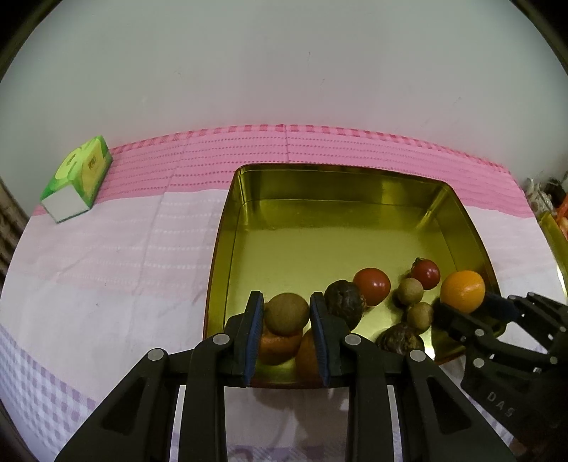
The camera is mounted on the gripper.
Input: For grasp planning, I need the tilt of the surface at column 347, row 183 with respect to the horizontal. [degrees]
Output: approximately 88 deg
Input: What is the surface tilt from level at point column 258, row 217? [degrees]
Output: approximately 1 deg
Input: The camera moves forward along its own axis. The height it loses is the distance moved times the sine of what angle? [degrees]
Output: approximately 54 deg
